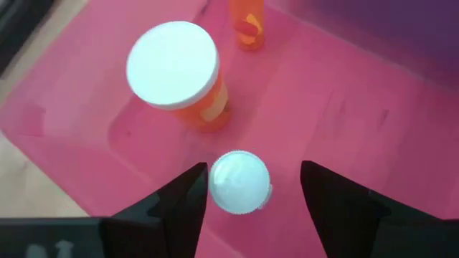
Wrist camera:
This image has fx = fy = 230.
[request] If the small bottle at x=249, y=16 shifted slightly right in the frame, would the horizontal distance between the small bottle at x=249, y=16 and the white cap at x=173, y=59 shrink? Answer in JSON.
[reply] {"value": "no"}
[request] Would a robot that believes the small bottle at x=249, y=16 is further left than the white cap at x=173, y=59 in this view be mistaken? Answer in JSON.
[reply] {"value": "yes"}
[request] To tow the pink bin at x=340, y=107 toward the nearer side edge of the picture, do you pull it right? Answer in JSON.
[reply] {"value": "yes"}
